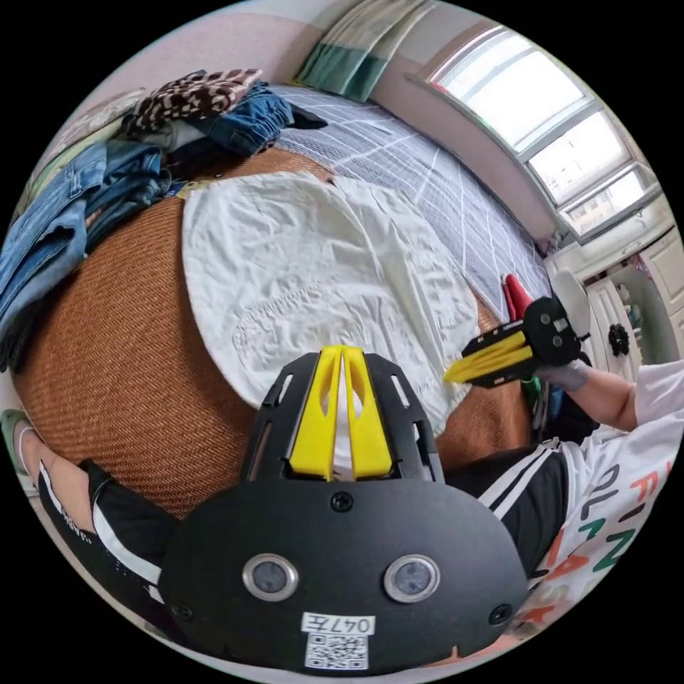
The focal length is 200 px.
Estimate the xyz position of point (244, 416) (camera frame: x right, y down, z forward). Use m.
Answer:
(-0.159, 0.112, 0.288)

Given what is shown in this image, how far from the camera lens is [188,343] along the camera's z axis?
27.6cm

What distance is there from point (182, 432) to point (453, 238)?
121.5cm

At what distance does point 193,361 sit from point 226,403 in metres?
0.09

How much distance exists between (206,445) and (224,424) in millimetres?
47

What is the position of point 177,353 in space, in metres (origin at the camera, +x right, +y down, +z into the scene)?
(-0.276, 0.011, 0.263)

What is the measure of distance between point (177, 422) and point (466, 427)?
0.71m

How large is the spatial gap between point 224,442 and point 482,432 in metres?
0.73

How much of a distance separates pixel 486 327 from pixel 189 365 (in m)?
0.98

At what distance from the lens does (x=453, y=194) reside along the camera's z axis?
3.736 feet

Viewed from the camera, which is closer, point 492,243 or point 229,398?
point 229,398

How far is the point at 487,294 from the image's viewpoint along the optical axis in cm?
83.8

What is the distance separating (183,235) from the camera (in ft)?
0.96

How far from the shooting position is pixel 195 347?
0.919ft

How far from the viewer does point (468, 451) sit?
504mm

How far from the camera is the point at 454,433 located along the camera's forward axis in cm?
49.2

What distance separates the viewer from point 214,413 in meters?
0.27

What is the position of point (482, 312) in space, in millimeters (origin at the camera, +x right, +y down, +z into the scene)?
(604, -150, 742)

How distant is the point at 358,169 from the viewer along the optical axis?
0.64m
